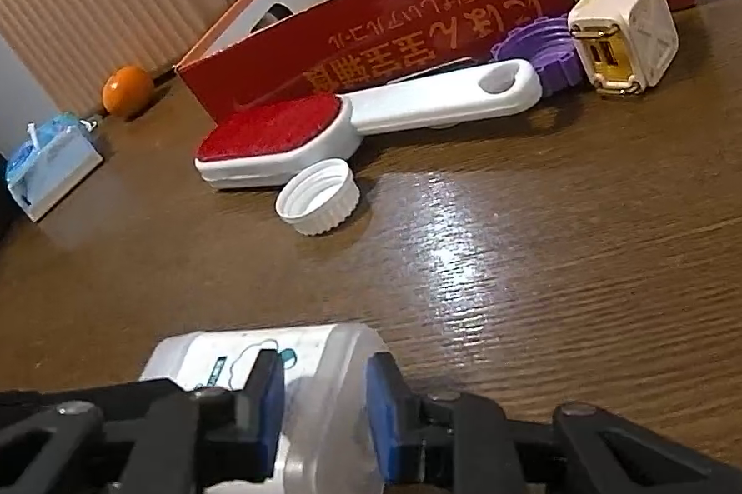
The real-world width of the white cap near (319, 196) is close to 3.9 cm.
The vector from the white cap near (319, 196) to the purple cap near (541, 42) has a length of 13.6 cm.
